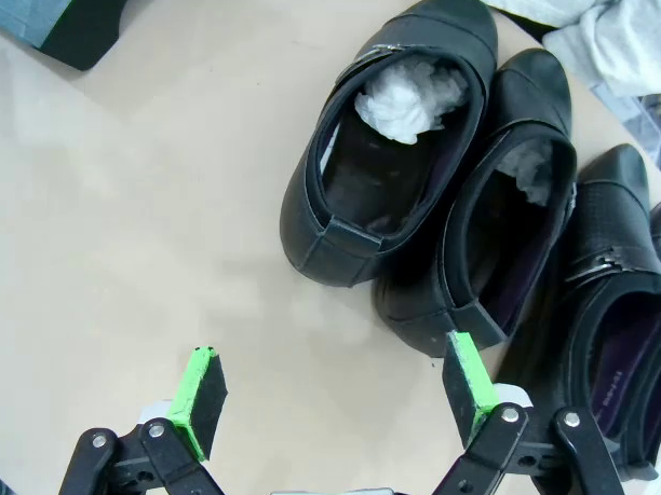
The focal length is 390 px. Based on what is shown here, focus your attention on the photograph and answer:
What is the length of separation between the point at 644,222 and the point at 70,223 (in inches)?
16.79

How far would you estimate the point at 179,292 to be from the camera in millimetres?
234

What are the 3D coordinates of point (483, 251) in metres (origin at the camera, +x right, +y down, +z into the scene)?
(0.102, 0.002, 0.248)

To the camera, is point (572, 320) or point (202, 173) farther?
point (202, 173)

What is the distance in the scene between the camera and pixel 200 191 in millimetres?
244

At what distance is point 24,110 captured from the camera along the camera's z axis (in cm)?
23.1

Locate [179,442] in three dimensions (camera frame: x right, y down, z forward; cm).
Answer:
(-3.6, 4.7, 8.1)

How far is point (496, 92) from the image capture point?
24.1 centimetres

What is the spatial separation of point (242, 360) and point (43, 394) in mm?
153

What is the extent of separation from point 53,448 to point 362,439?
0.740 feet

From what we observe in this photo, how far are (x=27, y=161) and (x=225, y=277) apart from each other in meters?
0.184

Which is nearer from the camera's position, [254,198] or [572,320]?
[572,320]

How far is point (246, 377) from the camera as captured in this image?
0.234 m

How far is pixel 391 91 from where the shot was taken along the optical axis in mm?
206

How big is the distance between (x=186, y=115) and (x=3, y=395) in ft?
0.826

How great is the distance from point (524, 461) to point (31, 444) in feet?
1.021

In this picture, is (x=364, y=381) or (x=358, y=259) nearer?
(x=358, y=259)

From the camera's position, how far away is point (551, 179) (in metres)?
0.202

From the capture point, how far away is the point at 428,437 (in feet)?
0.802

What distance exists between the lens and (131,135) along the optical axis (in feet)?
0.793

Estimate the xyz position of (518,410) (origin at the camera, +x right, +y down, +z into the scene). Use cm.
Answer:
(4.7, 4.0, 8.4)
